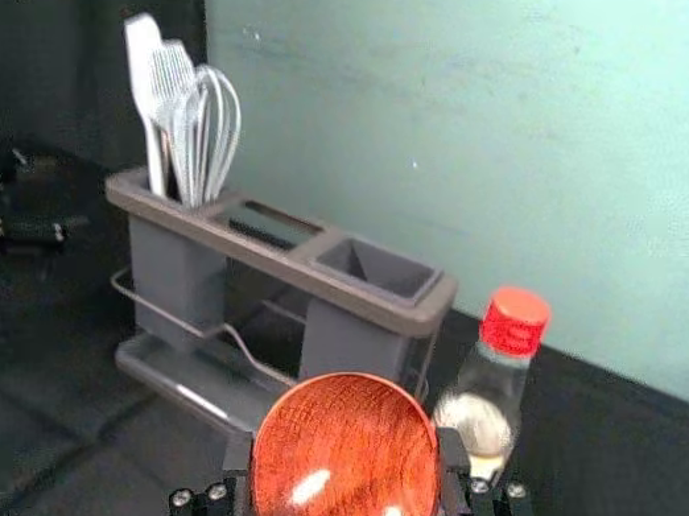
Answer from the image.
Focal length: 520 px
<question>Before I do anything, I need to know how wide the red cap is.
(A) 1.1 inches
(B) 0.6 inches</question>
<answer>(A) 1.1 inches</answer>
